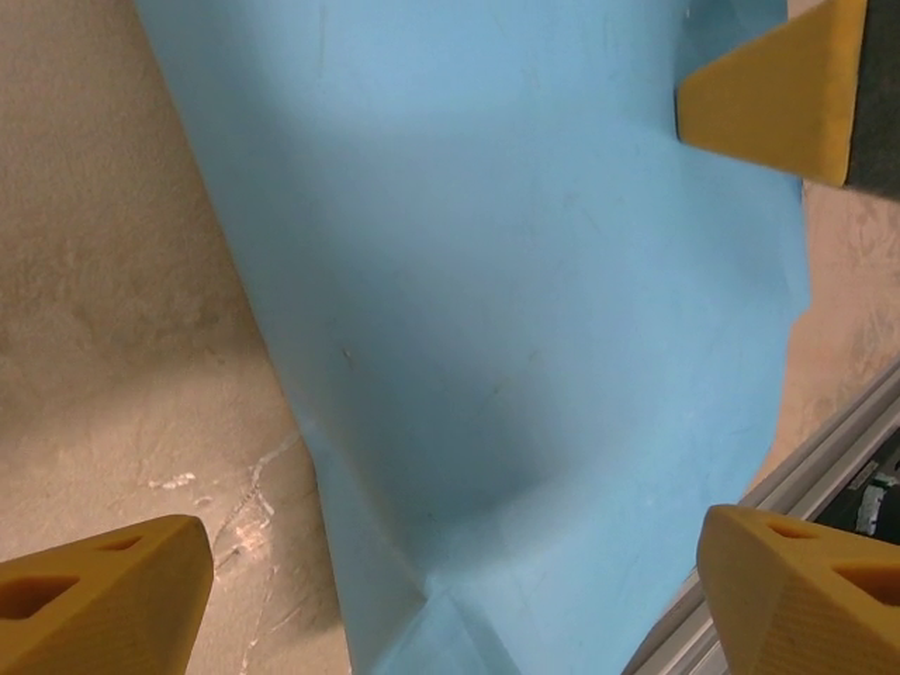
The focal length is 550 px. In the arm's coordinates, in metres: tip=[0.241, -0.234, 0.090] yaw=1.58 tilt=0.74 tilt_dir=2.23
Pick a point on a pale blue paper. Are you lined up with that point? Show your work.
Pale blue paper: at (526, 303)
Where the gripper would land, going straight down: (428, 522)
Gap right in the picture ~ 0.020 m
Gap up in the picture ~ 0.040 m
Picture right, in the arm's axes = (cos(yaw), sin(yaw)) = (cos(1.58), sin(1.58)) = (-0.009, 1.000)
Picture up, in the arm's axes = (-sin(yaw), cos(yaw)) = (-1.000, -0.009)
Move = gap right * picture right + gap up * picture up = 0.020 * (-0.009, 1.000) + 0.040 * (-1.000, -0.009) = (-0.040, 0.020) m
Goal = tip + move = (0.241, -0.234) + (-0.040, 0.020) = (0.201, -0.214) m
Length of the move = sqrt((-0.040)**2 + 0.020**2) = 0.045 m
Lined up (within 0.02 m)? 0.045 >= 0.02, so no
